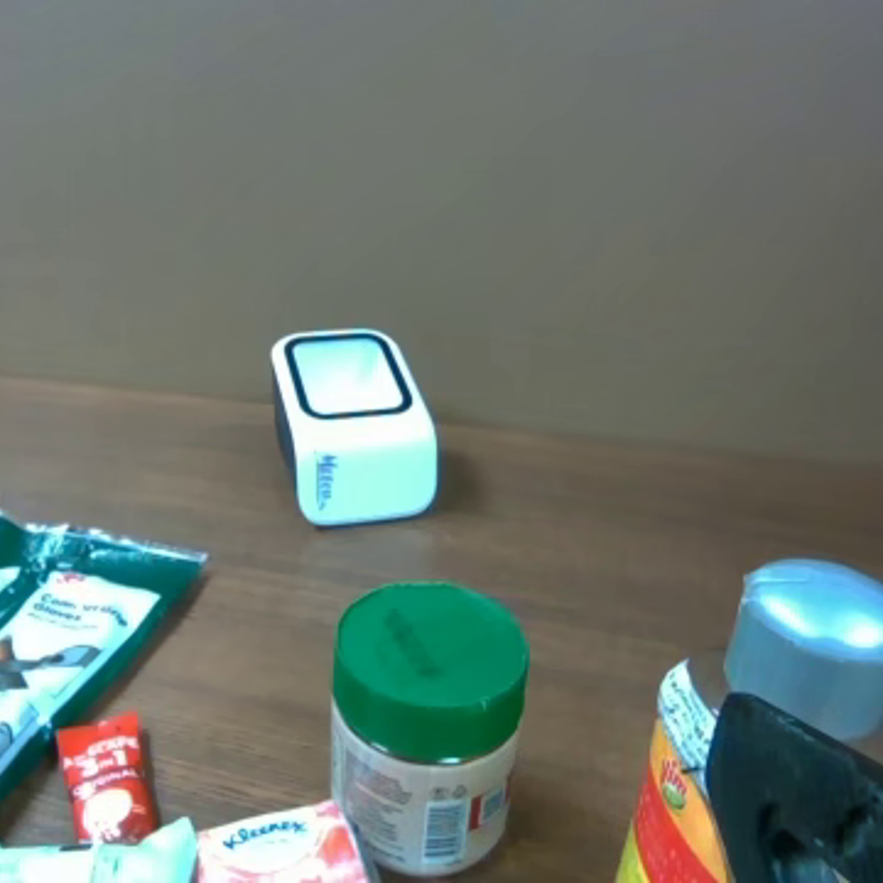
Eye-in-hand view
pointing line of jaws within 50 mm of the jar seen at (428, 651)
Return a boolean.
False
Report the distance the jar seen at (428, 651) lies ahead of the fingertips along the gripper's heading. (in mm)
141 mm
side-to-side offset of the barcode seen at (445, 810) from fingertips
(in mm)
Right by 39 mm
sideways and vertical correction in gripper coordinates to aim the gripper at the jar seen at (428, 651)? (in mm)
Right by 33 mm and down by 104 mm
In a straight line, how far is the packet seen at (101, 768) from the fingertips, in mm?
249 mm
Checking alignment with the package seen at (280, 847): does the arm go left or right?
Left
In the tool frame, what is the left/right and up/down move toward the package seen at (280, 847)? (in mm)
Left by 15 mm and down by 157 mm
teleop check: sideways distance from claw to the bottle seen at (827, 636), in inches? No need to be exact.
Right by 4 in
